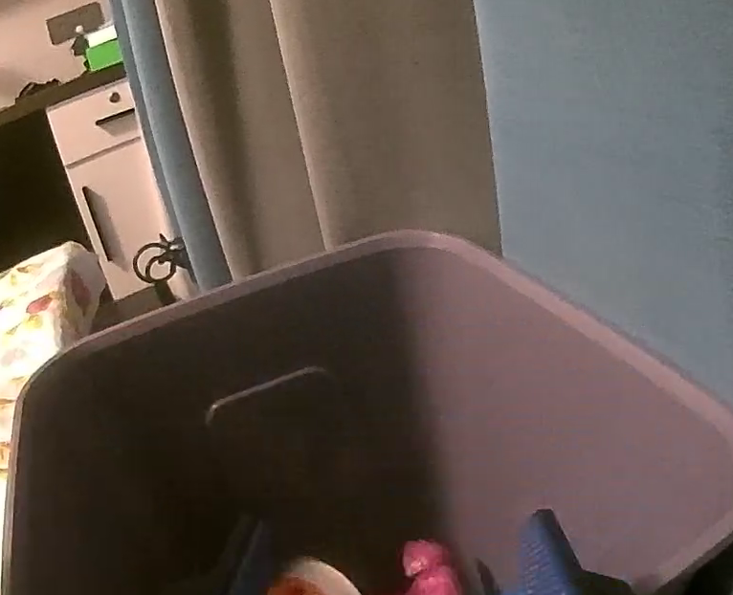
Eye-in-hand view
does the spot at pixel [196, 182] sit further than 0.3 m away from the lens yes
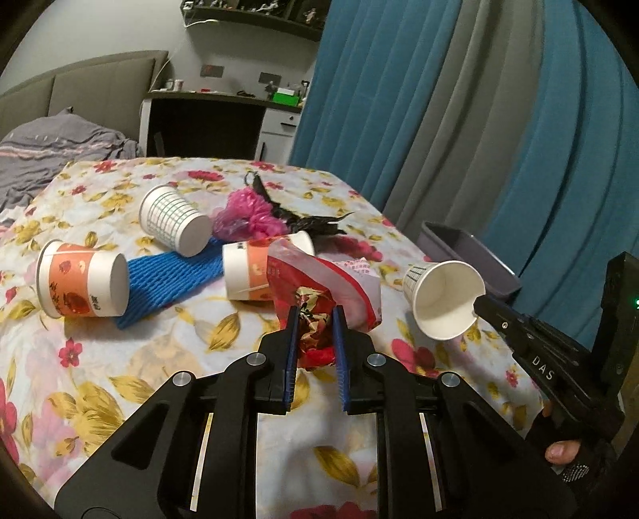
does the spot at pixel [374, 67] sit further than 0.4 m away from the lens yes
